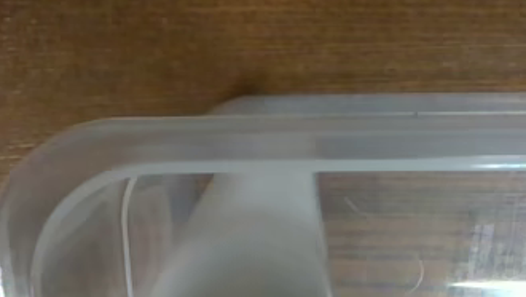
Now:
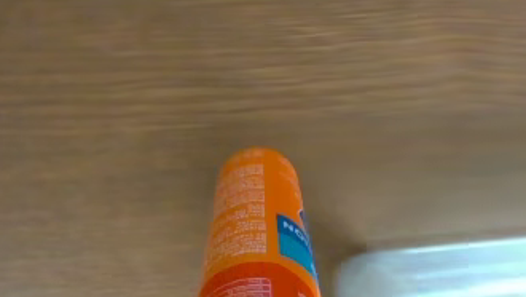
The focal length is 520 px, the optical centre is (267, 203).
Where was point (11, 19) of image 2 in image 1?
out of view
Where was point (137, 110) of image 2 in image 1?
out of view
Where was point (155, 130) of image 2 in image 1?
out of view
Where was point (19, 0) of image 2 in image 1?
out of view
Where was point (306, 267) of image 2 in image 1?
moved
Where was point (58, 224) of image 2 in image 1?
out of view
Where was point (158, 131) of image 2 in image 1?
out of view
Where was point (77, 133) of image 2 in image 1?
out of view
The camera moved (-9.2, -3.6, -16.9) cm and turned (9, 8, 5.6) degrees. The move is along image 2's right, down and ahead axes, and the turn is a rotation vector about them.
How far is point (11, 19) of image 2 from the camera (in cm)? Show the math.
Match in image 1: out of view, so can't triangulate
Estimated depth ≈ 28.4 cm
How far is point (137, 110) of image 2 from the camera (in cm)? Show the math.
Match in image 1: out of view, so can't triangulate
Estimated depth ≈ 29.9 cm
